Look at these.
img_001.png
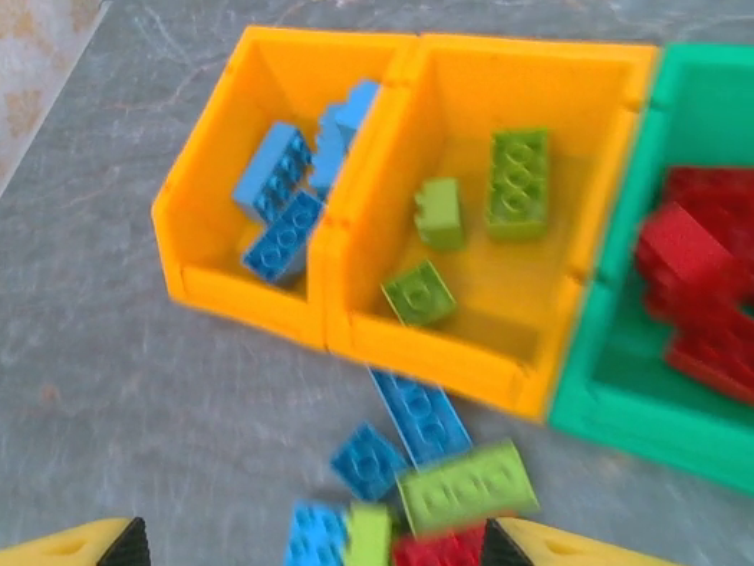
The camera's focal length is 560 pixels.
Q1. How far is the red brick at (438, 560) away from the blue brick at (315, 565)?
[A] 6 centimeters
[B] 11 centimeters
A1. A

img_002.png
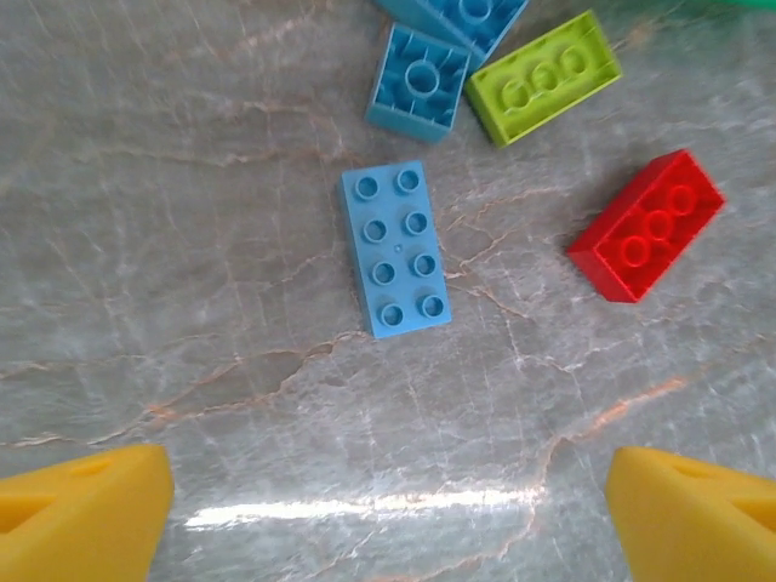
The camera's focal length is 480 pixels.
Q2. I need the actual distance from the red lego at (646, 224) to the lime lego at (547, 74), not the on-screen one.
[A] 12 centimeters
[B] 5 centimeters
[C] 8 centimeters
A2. C

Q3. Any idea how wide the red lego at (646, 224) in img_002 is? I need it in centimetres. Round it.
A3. 4 centimeters

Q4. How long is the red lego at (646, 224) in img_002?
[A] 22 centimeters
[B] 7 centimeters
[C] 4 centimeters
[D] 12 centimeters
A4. B

